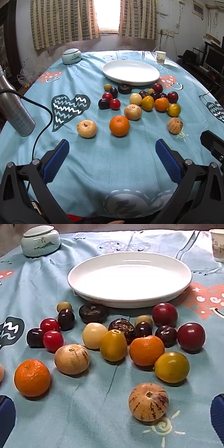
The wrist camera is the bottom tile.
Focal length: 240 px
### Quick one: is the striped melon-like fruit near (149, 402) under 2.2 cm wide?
no

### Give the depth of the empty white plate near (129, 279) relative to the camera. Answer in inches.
20.1 in

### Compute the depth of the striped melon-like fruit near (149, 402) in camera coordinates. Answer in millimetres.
225 mm

